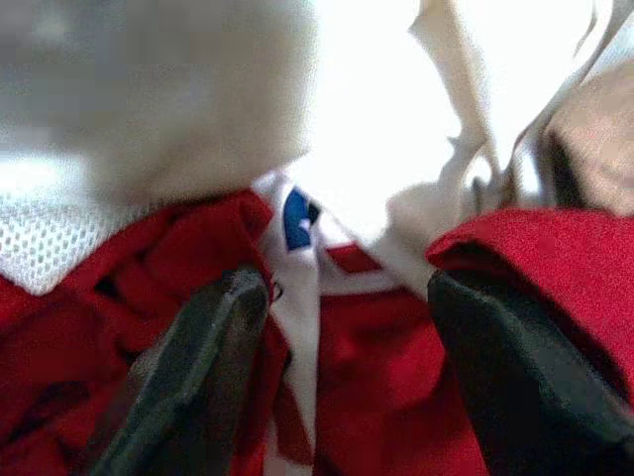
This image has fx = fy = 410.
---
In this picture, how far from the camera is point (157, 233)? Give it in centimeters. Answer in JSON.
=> {"answer_cm": 11.1}
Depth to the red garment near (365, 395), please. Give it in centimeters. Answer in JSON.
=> {"answer_cm": 11.8}
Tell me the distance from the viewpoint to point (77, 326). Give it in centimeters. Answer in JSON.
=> {"answer_cm": 11.8}
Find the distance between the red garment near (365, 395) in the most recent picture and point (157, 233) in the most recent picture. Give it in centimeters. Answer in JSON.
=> {"answer_cm": 7.6}
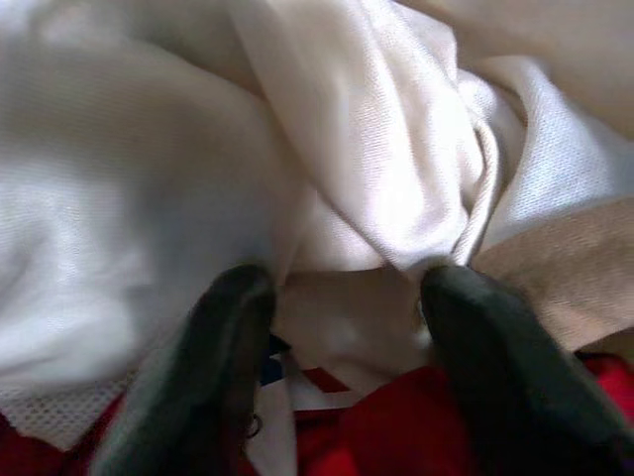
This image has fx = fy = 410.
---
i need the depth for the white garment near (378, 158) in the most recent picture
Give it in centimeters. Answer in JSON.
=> {"answer_cm": 8.8}
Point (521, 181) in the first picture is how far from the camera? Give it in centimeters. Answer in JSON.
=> {"answer_cm": 11.3}
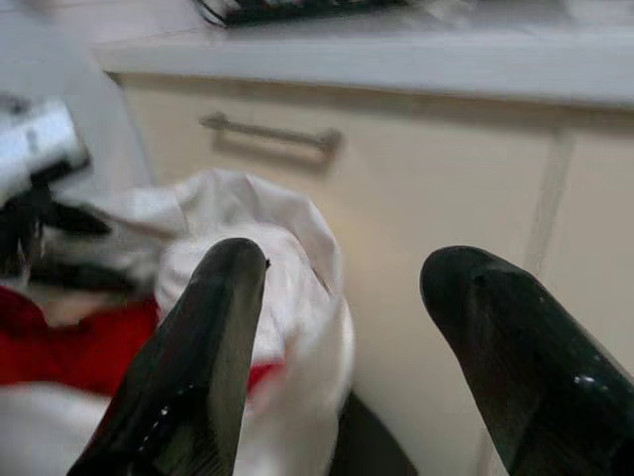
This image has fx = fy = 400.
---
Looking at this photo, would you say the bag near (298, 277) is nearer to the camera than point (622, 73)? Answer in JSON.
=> {"answer": false}
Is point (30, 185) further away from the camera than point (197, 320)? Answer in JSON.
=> {"answer": true}
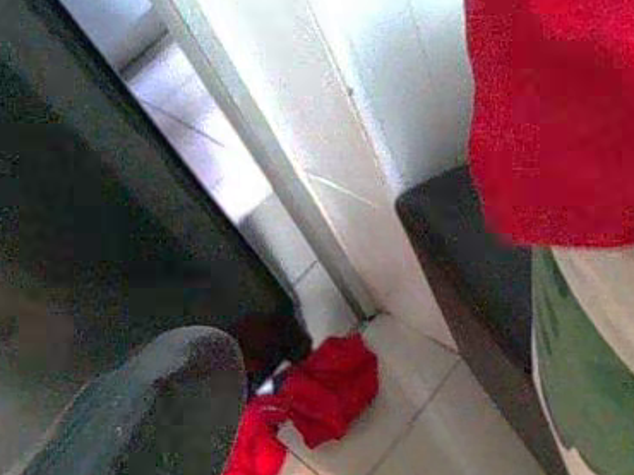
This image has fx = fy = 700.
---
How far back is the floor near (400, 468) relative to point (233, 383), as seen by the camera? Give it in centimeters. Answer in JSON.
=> {"answer_cm": 68.6}
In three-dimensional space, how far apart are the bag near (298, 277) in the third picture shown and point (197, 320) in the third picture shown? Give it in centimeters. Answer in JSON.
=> {"answer_cm": 33.3}
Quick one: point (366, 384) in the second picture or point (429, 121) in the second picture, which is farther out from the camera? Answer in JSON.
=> {"answer": "point (366, 384) in the second picture"}
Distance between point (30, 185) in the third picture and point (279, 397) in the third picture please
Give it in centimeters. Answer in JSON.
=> {"answer_cm": 20.7}
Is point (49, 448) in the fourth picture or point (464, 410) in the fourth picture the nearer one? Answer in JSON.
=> {"answer": "point (49, 448) in the fourth picture"}
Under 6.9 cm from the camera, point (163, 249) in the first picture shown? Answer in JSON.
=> {"answer": false}
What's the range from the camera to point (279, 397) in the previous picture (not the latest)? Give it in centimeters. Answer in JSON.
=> {"answer_cm": 27.5}
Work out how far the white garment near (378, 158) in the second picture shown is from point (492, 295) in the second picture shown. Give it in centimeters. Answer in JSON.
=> {"answer_cm": 3.7}
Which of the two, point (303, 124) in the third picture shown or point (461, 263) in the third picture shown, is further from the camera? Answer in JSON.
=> {"answer": "point (303, 124) in the third picture shown"}
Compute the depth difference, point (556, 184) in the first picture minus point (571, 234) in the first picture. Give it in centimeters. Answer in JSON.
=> {"answer_cm": 2.7}
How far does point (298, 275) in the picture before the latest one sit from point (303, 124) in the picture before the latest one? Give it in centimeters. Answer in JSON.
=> {"answer_cm": 15.2}
